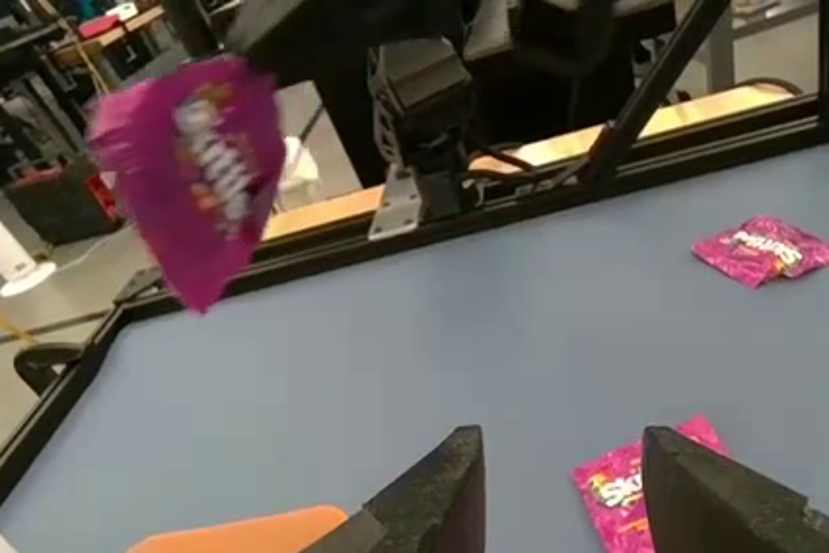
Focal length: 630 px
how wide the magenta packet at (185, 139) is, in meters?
approx. 0.059 meters
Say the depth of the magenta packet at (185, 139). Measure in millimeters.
approx. 198 millimeters
